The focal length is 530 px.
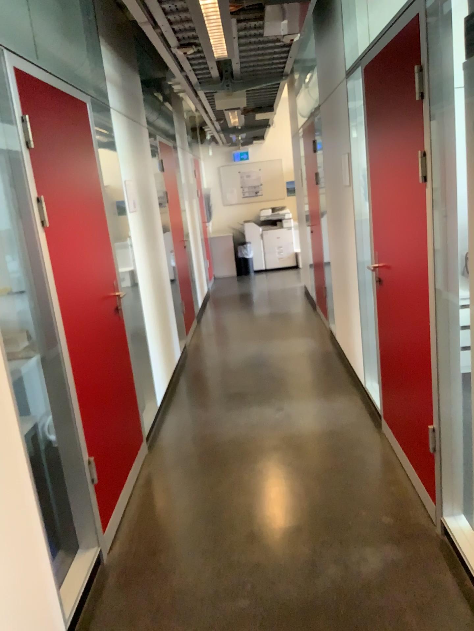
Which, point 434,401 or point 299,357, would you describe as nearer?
point 434,401

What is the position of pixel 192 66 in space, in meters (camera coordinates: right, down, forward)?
(-0.27, -1.51, 3.29)

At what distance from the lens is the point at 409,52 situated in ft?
6.63

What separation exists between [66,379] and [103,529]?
871 millimetres

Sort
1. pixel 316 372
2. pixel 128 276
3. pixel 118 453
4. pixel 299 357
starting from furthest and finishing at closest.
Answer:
pixel 299 357
pixel 316 372
pixel 128 276
pixel 118 453

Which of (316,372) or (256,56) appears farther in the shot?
(316,372)

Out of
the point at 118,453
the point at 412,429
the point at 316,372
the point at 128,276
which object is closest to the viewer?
the point at 412,429

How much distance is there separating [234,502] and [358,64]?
238 centimetres

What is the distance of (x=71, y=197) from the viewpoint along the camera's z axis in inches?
98.4

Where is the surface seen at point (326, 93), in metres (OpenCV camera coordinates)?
(0.68, -1.63, 4.01)

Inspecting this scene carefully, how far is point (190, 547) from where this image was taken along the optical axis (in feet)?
7.91

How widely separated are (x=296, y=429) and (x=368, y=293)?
3.26 feet

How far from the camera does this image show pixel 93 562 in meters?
2.34

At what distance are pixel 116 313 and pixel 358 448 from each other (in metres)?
1.61

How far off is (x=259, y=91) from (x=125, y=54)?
106cm

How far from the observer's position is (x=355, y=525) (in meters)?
2.43

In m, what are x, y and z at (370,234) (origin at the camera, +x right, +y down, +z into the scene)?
(0.74, -0.41, 2.93)

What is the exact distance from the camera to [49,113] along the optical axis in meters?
2.27

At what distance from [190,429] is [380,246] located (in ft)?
5.91

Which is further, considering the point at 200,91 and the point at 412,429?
the point at 200,91

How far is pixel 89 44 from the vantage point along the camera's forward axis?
11.3 feet

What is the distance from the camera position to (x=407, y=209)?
7.60ft

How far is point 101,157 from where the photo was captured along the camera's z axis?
3145 mm
